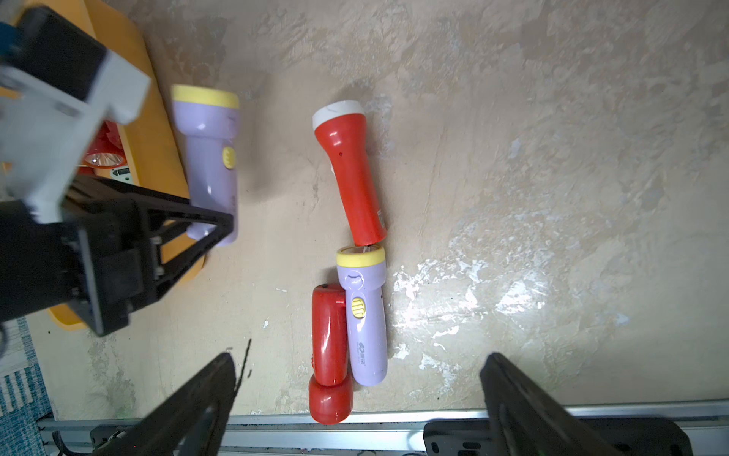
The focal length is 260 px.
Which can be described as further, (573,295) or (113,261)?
(573,295)

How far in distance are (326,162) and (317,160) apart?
0.01 meters

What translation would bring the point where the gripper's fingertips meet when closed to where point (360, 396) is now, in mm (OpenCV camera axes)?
(-1, 128, 191)

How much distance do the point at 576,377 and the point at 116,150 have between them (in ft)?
1.81

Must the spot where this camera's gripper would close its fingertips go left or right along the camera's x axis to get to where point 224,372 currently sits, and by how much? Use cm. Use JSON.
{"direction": "left", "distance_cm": 4.8}

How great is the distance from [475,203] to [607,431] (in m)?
0.22

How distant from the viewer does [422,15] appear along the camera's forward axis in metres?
0.23

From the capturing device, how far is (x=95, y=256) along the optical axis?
0.447ft

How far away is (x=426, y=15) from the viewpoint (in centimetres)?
22.5

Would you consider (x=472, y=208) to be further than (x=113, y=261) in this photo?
Yes

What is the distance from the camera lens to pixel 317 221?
28.0 cm

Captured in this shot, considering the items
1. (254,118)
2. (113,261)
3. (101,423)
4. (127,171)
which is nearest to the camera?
(113,261)

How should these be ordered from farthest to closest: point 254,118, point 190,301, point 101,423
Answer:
point 101,423 → point 190,301 → point 254,118

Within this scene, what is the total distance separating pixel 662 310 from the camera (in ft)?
0.63

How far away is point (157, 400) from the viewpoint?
1.326 feet

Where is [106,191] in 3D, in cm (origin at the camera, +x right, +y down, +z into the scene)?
(-15.8, -2.0, 15.8)

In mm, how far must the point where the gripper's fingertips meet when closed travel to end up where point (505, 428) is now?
50

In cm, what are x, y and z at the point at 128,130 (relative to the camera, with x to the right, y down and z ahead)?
(-24.1, -9.2, 26.6)

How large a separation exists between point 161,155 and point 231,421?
339 mm

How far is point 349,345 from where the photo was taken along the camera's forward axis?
0.809ft

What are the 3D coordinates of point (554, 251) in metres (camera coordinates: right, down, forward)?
(0.161, 0.020, 0.212)

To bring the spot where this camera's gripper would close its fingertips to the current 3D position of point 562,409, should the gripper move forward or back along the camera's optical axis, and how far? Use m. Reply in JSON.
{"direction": "back", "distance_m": 0.026}

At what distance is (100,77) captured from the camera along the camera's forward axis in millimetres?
136

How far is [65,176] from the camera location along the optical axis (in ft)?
0.42

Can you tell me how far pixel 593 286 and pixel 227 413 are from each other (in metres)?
0.26

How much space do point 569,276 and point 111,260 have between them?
0.32 metres

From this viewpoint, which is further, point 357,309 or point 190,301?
point 190,301
